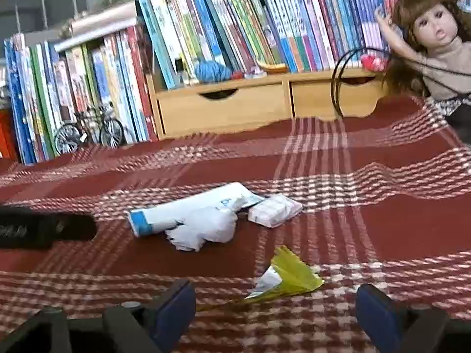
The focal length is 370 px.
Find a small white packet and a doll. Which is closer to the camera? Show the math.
Small white packet: pixel (275, 210), depth: about 30.2 cm
Doll: pixel (438, 50), depth: about 47.4 cm
Compare the depths: 30.2 < 47.4
Closer to the camera: small white packet
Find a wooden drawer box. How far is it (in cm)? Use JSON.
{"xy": [253, 100], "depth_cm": 63.8}
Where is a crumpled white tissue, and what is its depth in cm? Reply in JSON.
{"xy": [198, 230], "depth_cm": 28.3}
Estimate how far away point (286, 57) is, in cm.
62.2
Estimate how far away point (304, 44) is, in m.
0.608
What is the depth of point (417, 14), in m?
0.456
